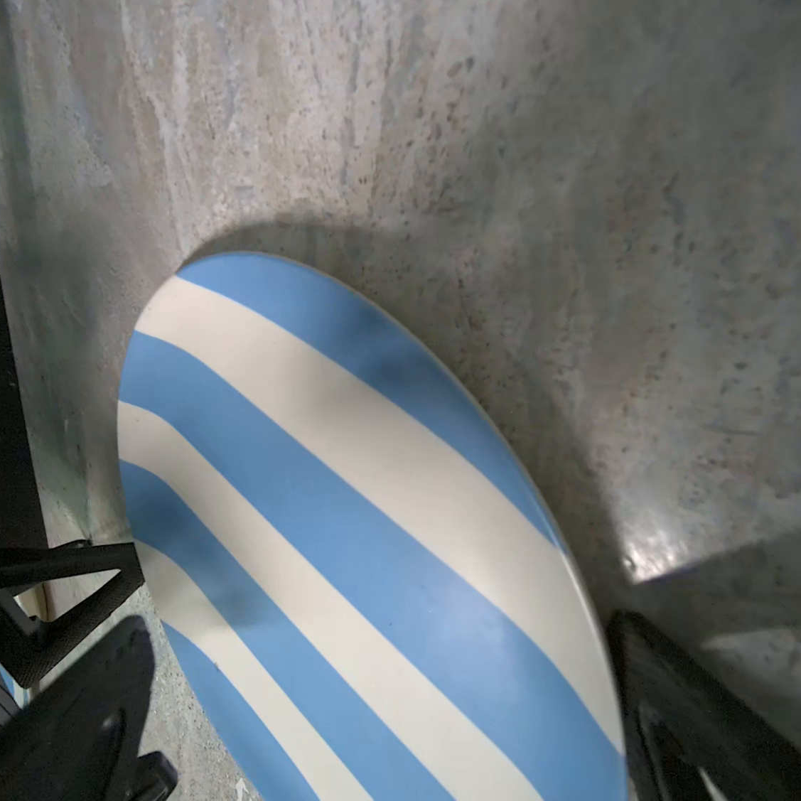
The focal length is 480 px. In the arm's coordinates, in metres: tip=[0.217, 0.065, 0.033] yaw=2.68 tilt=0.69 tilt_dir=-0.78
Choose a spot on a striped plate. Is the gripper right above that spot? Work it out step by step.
Striped plate: pixel (361, 577)
Where the gripper would land: (430, 581)
Error right in the picture: about -0.022 m
Error up in the picture: about -0.010 m
Picture right, in the arm's axes = (cos(yaw), sin(yaw)) = (cos(2.68), sin(2.68)) = (-0.895, 0.445)
Picture up, in the arm's axes = (-sin(yaw), cos(yaw)) = (-0.445, -0.895)
Move = error right * picture right + error up * picture up = -0.022 * (-0.895, 0.445) + (-0.010) * (-0.445, -0.895) = (0.024, -0.001) m
Goal = tip + move = (0.217, 0.065) + (0.024, -0.001) = (0.241, 0.064) m
Distance to move = sqrt(0.024^2 + (-0.001)^2) = 0.024 m
Lined up (within 0.02 m)? 0.024 >= 0.02, so no
